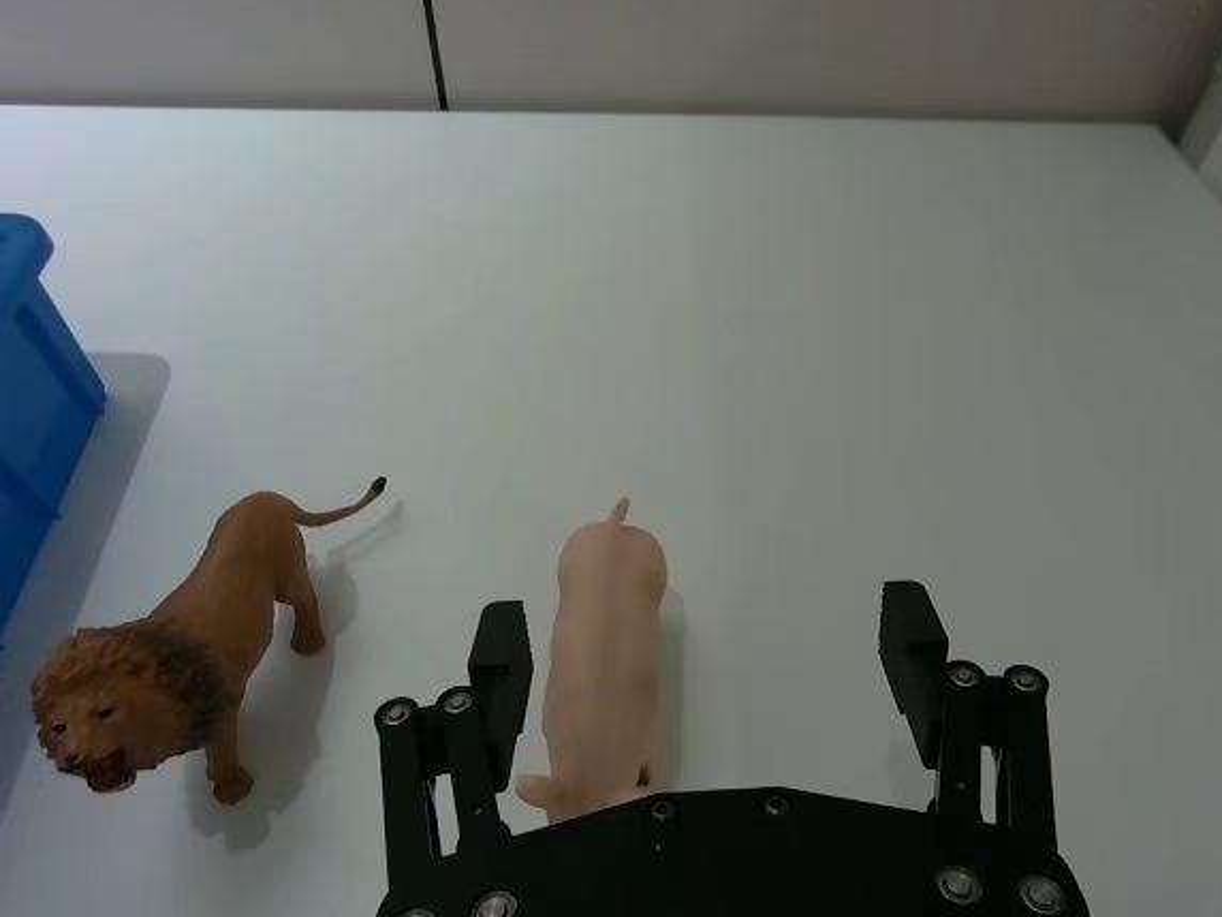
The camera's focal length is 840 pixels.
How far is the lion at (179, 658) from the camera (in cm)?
19.8
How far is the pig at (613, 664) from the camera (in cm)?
21.6
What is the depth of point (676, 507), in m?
0.295
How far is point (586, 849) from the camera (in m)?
0.108
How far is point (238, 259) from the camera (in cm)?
37.5
